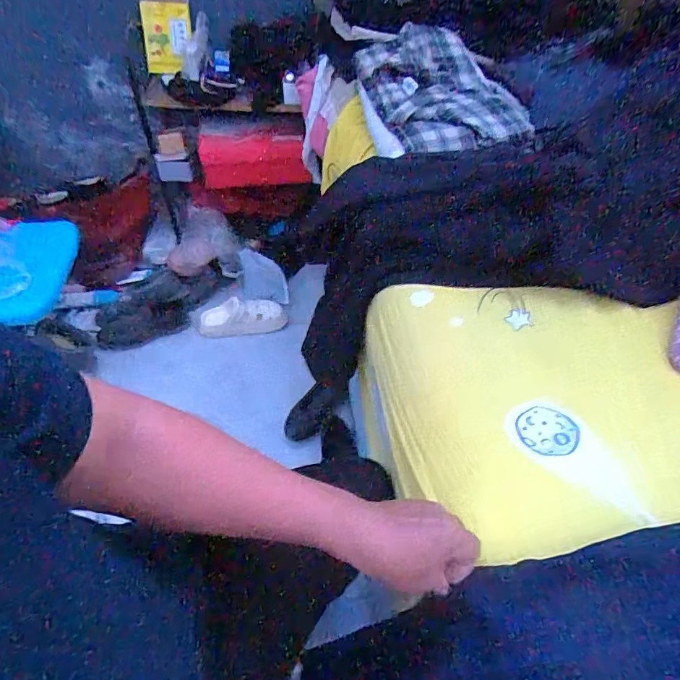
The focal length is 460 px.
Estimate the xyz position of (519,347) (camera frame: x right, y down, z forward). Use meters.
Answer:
(0.242, 0.010, 0.615)

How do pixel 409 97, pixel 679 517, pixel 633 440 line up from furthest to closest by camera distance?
1. pixel 409 97
2. pixel 633 440
3. pixel 679 517

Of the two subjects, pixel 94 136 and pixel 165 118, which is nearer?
pixel 165 118

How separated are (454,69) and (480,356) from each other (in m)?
0.645

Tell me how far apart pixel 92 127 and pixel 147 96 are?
0.274m

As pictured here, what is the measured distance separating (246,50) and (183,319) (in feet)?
2.614

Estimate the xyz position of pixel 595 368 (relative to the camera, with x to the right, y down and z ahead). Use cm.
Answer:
(33.3, 3.8, 59.4)

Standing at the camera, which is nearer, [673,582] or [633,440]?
[673,582]

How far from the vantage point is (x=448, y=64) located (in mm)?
919

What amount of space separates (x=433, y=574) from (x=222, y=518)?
0.643 ft

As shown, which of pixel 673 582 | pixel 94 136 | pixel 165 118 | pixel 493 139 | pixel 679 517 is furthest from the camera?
pixel 94 136

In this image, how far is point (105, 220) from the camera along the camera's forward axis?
4.671 feet

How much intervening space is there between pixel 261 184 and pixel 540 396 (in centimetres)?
106.5

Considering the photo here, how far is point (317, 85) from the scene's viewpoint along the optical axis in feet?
3.758

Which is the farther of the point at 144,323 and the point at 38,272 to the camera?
the point at 144,323

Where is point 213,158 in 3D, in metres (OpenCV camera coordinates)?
(-0.367, -0.526, 1.325)

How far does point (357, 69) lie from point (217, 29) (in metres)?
0.314

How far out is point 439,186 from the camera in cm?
87.5

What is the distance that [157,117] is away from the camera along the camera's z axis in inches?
49.05

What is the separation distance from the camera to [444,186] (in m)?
0.875

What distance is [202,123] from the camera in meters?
1.252

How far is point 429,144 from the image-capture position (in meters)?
0.811

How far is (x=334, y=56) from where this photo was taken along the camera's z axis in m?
1.035
